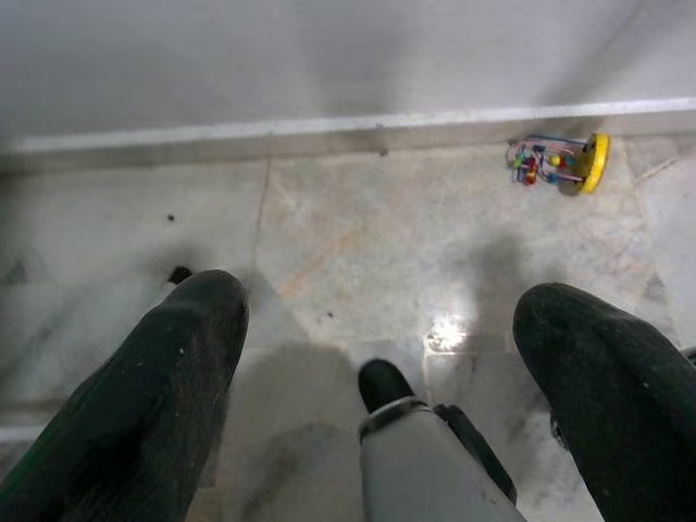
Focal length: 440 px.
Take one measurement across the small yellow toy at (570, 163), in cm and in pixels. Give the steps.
Real size ≈ 13.3 cm
Edge pixels: (508, 163), (605, 163)
Size in the image = 605 − 508 = 97 px
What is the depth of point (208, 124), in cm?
59.6
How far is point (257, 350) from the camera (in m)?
0.653
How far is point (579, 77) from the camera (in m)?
0.536
